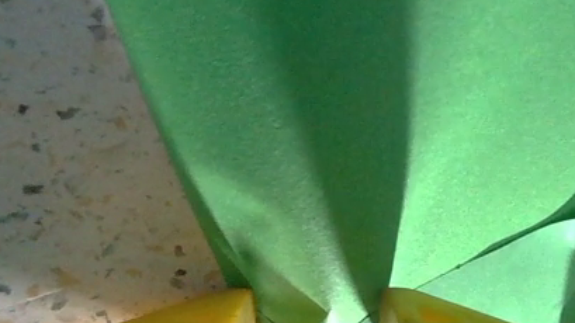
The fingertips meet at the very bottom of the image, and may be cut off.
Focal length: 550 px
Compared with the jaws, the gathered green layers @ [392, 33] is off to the right.
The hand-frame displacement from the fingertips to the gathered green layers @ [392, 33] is 1.1 cm right, 4.8 cm up and 0.8 cm forward.
